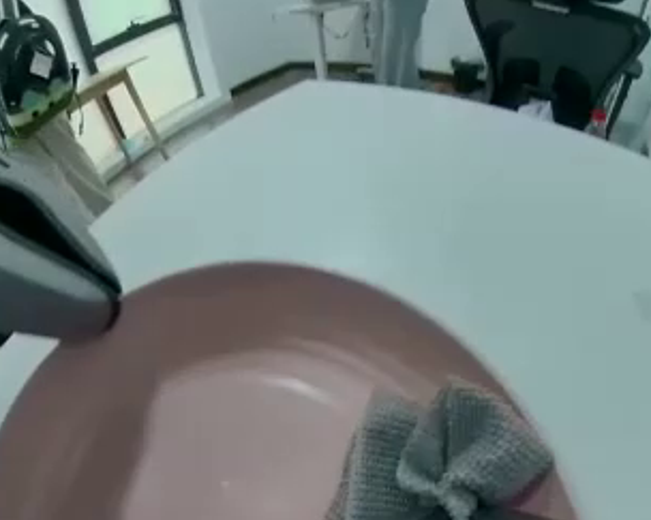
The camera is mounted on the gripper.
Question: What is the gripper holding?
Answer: No object can be seen held in the gripper, though its visible part is right by the rim of the pink dish.

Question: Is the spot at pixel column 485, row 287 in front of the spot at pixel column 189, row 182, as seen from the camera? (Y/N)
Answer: Y.

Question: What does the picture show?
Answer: A pink round dish with a grey cloth on its edge, on a white table in an office-like room.

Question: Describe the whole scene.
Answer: A large pink round dish sits on a white table, with a bunched grey textured cloth at its lower right edge. A grey gripper part comes in from the left. Behind the table are a black mesh office chair, a window and a small wooden stool or table.

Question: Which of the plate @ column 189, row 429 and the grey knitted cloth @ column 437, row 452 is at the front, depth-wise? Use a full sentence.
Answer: In the depth comparison of the plate @ column 189, row 429 and the grey knitted cloth @ column 437, row 452, the closer one is the grey knitted cloth.

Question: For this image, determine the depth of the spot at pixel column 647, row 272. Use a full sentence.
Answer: Seen from the camera, the spot at pixel column 647, row 272 lies at a depth of 13.7 cm.

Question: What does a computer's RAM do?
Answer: It temporarily stores the data and programs the computer is currently using.

